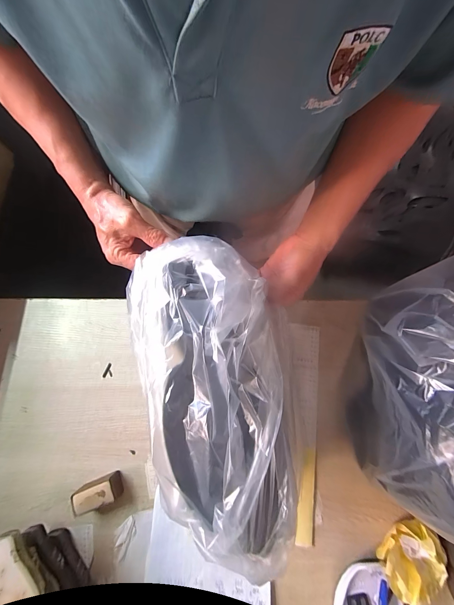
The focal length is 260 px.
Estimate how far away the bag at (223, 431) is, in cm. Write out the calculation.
Edges: (194, 236), (253, 585)
Real size ~ 33.9 cm
Size in the image = sqrt((253 - 194)**2 + (585 - 236)**2) = 354 px
Distance from the camera = focal length * real size / size in the image = 260 * 33.9 / 354 = 24.9 cm
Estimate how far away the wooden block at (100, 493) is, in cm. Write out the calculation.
Edges: (71, 506), (123, 482)
Real size ~ 9.5 cm
Size in the image = sqrt((123 - 71)**2 + (506 - 482)**2) = 57 px
Distance from the camera = focal length * real size / size in the image = 260 * 9.5 / 57 = 43.3 cm
